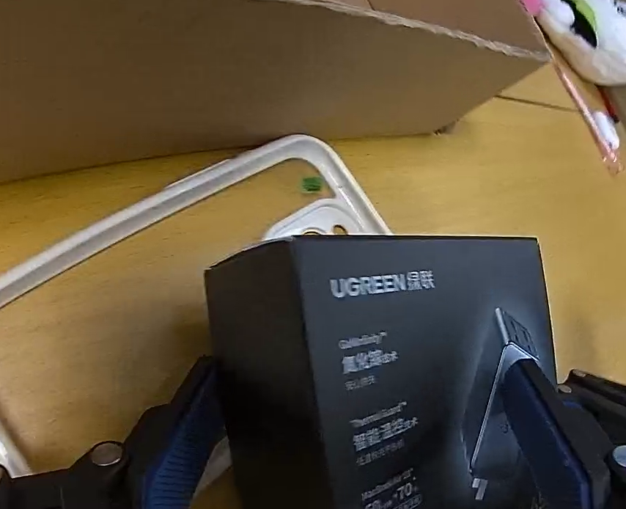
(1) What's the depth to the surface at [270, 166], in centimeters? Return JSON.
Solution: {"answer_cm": 16.5}
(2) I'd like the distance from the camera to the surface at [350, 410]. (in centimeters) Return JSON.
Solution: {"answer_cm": 8.5}
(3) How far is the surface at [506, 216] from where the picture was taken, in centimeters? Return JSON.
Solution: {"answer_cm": 25.0}
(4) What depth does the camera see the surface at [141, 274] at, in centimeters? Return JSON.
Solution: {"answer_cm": 12.7}
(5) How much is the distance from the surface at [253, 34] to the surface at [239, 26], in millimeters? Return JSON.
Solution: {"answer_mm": 5}
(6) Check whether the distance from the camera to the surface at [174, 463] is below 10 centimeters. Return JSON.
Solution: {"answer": true}
